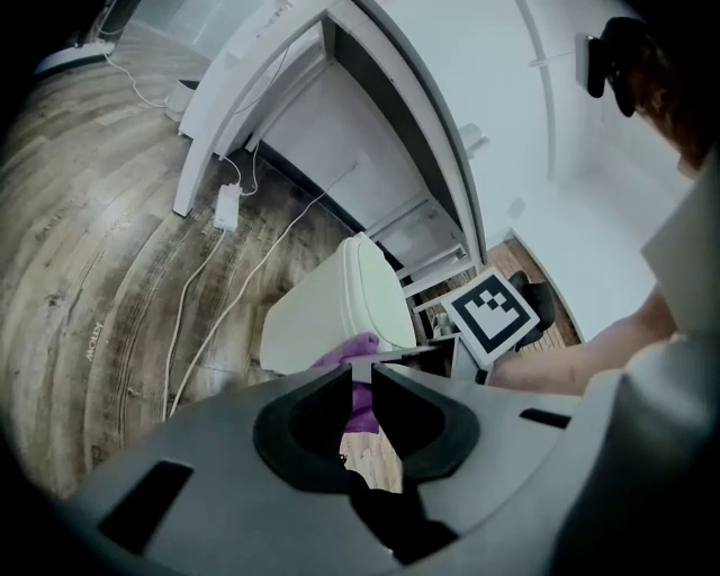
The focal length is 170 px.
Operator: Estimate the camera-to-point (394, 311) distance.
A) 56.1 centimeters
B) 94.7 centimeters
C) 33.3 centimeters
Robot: C
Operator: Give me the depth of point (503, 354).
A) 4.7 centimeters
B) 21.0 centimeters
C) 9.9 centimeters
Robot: C
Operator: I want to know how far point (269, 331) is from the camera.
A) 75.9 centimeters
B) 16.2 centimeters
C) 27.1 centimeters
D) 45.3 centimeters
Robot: D
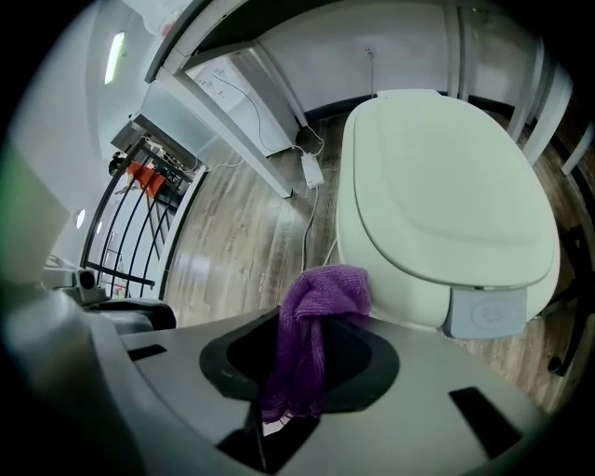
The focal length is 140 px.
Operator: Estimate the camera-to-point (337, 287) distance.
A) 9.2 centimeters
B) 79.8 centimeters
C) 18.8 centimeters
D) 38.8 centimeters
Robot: A
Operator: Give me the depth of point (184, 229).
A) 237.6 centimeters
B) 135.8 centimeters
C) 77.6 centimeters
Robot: B
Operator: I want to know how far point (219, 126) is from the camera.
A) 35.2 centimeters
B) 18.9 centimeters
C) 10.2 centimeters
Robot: A
